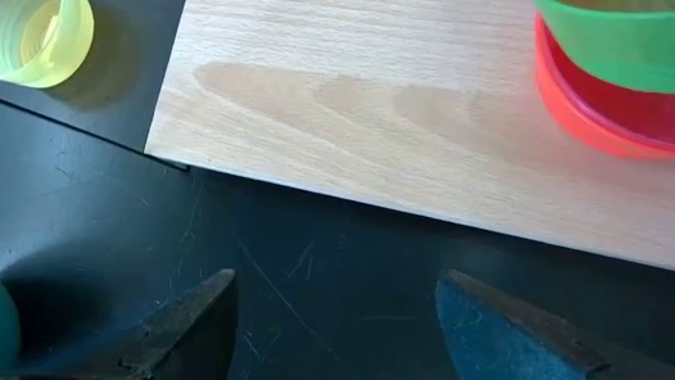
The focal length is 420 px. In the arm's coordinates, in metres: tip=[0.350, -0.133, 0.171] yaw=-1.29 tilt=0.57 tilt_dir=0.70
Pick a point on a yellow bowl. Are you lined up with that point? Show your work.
Yellow bowl: at (25, 25)
Where the gripper would land: (384, 286)
Offset right in the picture ≈ -0.333 m
Offset up in the picture ≈ 0.247 m
Picture right, in the arm's axes = (cos(yaw), sin(yaw)) = (cos(-1.29), sin(-1.29)) = (0.277, -0.961)
Picture up, in the arm's axes = (-sin(yaw), cos(yaw)) = (0.961, 0.277)
Move = offset right × picture right + offset up × picture up = -0.333 × (0.277, -0.961) + 0.247 × (0.961, 0.277) = (0.145, 0.388) m
Target = tip + move = (0.350, -0.133) + (0.145, 0.388) = (0.495, 0.255) m
Distance to move = √(0.145² + 0.388²) = 0.414 m
Lined up (within 0.02 m)? 0.414 ≥ 0.02, so no
